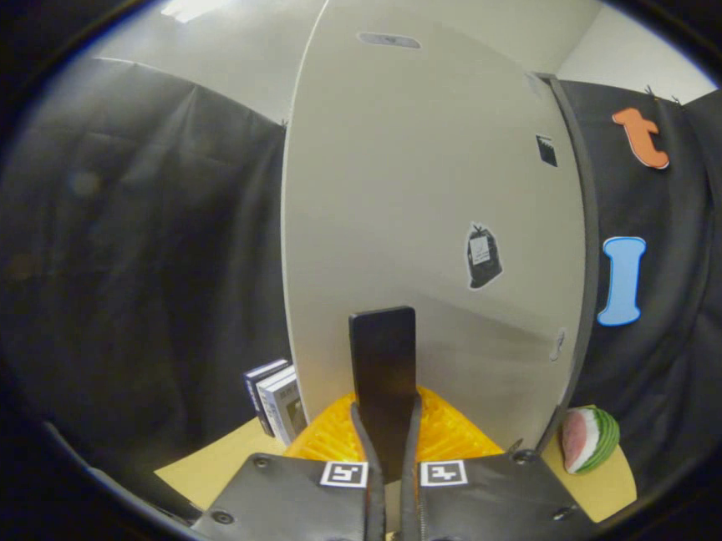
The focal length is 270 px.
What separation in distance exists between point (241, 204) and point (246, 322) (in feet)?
1.546

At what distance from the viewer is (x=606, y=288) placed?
1.714ft

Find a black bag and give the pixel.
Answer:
[481, 257]

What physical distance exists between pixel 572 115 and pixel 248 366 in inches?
44.71

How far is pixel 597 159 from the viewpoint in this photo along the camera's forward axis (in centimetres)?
47.3

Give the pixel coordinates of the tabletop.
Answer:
(205, 467)

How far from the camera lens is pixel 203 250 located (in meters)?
0.765

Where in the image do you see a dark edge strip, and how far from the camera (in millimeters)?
(589, 243), 245 millimeters

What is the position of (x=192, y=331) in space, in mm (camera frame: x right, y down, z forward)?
(-528, 205, 715)

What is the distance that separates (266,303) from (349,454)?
3.133 ft

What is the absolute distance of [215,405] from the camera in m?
0.715

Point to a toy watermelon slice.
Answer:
(588,439)

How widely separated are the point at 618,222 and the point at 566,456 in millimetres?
726

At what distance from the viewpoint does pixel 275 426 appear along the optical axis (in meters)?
0.595

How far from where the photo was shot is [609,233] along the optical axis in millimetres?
496

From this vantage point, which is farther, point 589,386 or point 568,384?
point 589,386

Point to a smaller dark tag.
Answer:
[546,149]

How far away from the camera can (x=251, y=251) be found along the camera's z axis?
0.928 meters

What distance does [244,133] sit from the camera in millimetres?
834

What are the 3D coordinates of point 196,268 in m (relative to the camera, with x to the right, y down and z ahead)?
(-0.513, -0.011, 0.744)

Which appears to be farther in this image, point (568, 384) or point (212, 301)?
point (212, 301)

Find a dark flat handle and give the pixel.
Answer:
[384,368]

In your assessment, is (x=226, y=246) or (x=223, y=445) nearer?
(x=223, y=445)
